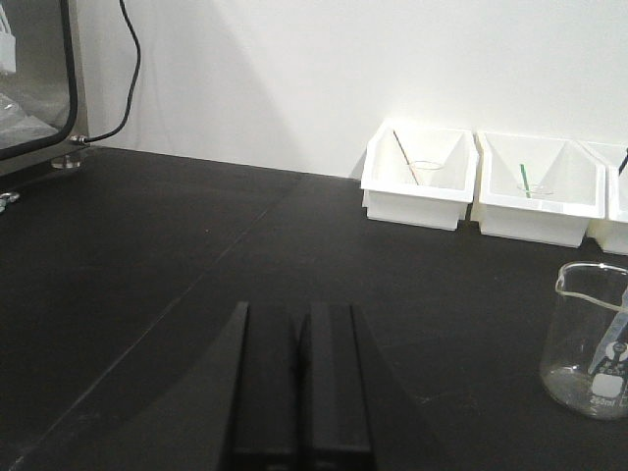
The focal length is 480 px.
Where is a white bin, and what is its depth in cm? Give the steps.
Location: (428, 191)
Edge pixels: (364, 166), (474, 182)
Apparent size = sqrt((474 - 364)^2 + (182 - 166)^2) = 111 px
True size ≈ 15.1 cm
Depth = focal length * true size / apparent size = 480 * 15.1 / 111 = 65.3 cm
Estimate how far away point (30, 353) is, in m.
0.401
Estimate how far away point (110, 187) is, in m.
0.798
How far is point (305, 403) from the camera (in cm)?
8.1
